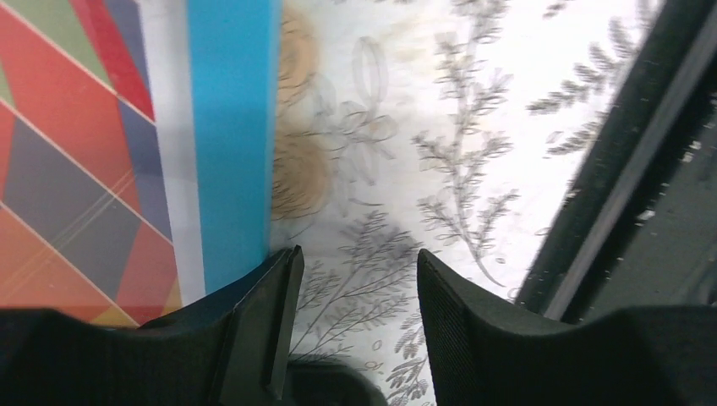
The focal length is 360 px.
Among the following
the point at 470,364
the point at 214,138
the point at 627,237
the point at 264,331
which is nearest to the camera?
the point at 470,364

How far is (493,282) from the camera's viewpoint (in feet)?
0.546

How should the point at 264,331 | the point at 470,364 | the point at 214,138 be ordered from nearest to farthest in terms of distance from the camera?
the point at 470,364, the point at 264,331, the point at 214,138

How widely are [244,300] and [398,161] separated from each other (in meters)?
0.071

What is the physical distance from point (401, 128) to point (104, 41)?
9.3 centimetres

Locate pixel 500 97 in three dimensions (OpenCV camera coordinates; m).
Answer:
(0.047, -0.036, 0.120)

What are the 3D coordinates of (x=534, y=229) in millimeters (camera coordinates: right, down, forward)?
(73, 10, 152)

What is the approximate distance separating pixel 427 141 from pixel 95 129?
111mm

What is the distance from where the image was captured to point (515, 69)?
115 mm

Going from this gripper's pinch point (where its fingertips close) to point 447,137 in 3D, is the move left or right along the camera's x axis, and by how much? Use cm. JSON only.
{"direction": "right", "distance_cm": 3.3}

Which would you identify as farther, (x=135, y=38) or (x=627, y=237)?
(x=627, y=237)

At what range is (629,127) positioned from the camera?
13.0cm

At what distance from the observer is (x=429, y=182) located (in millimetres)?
136

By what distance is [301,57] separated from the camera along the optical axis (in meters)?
0.109

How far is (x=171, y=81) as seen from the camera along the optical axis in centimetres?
11.2

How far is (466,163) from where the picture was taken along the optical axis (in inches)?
5.22

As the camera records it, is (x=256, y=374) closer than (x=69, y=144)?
Yes

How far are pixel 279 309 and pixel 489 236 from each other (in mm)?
90

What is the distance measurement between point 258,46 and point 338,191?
0.055m

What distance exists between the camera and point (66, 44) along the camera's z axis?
10.5 centimetres

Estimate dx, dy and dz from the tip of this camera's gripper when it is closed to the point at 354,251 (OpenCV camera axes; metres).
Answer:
(0.000, 0.000, 0.003)

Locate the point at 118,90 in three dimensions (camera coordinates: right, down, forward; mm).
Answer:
(-76, -36, 113)

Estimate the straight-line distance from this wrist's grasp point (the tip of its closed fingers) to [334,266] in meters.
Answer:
0.013

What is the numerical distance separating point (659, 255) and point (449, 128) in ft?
0.400

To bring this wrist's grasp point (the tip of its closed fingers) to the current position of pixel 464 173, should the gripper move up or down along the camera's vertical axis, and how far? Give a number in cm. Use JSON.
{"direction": "up", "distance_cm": 3.1}

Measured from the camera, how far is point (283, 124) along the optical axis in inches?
4.73
